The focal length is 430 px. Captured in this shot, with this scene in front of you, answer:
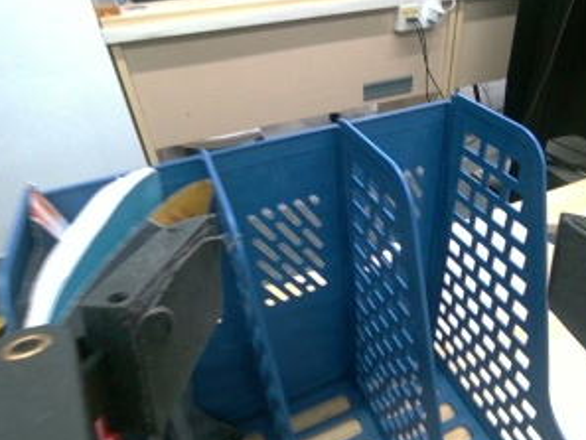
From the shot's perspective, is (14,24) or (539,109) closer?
(14,24)

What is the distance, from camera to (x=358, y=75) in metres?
1.572

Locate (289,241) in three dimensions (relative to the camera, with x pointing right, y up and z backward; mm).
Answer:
(-2, -15, -296)

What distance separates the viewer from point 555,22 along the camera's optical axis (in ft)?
4.352

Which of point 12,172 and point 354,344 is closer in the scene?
point 354,344

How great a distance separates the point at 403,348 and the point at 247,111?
4.515ft

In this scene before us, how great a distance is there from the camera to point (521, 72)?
1486 mm

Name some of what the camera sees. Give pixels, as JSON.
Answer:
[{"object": "book", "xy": [83, 243]}]

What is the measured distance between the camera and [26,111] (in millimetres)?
1297

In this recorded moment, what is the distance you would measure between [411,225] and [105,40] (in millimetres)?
1301

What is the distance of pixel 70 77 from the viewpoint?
1.277 metres

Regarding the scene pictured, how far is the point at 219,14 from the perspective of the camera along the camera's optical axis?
1.306 m

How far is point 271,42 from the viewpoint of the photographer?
55.72 inches

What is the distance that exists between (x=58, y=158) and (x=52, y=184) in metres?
0.095

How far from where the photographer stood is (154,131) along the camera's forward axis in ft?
4.863

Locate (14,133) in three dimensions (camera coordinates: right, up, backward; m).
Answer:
(-0.799, 0.252, -1.323)

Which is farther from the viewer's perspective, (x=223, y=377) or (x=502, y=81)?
(x=502, y=81)

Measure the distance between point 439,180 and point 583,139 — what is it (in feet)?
5.697
